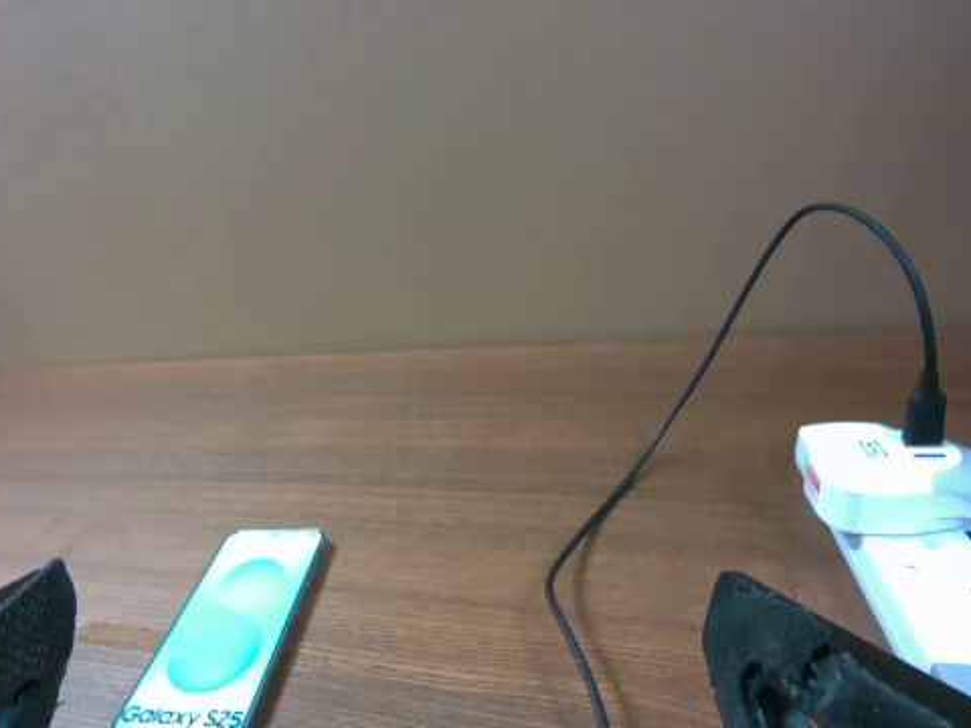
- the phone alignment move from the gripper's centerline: 0.091 m left / 0.202 m down
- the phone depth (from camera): 0.324 m
